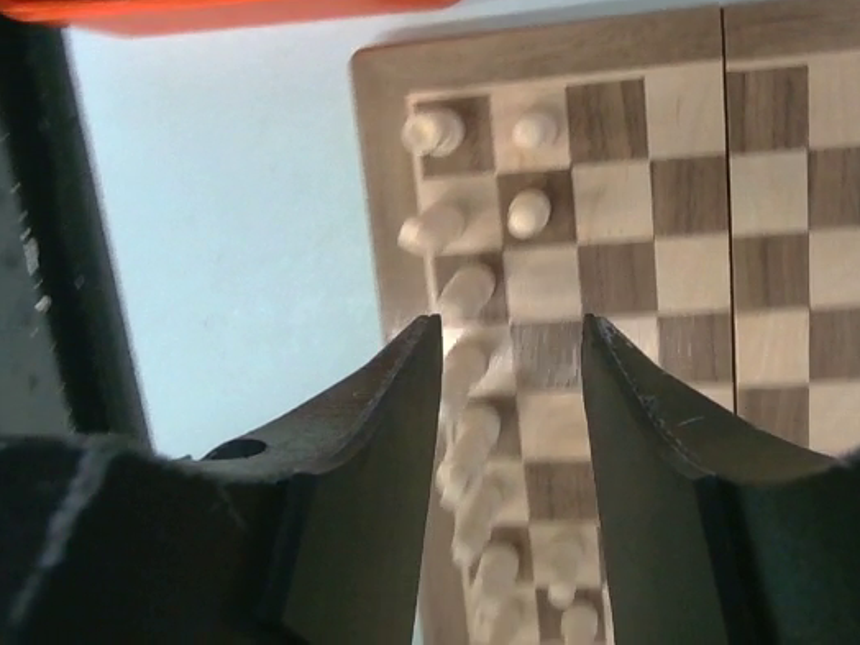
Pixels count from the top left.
The gripper backs away from the pale pawn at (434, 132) by moving to the right.
To reach the board at (798, 217), the pale pawn would have to move horizontally in the image, toward the right.
